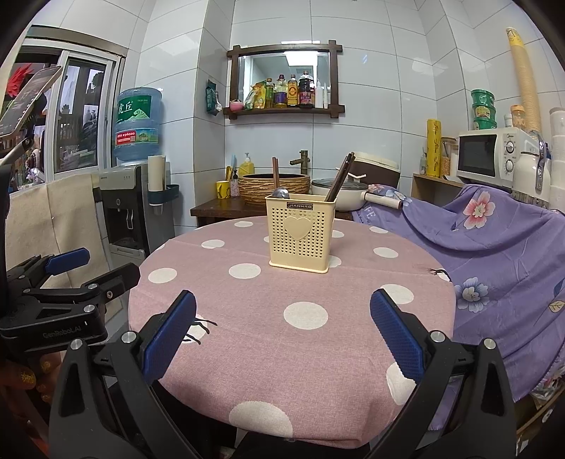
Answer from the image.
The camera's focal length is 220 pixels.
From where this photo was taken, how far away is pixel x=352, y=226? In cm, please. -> 77.5 centimetres
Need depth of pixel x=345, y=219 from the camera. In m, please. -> 0.929 metres
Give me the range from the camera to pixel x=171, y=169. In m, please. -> 1.072 metres
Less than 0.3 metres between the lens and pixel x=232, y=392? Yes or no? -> yes
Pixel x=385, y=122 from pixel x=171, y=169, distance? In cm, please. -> 134.2 centimetres
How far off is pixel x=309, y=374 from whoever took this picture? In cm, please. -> 21.6 centimetres
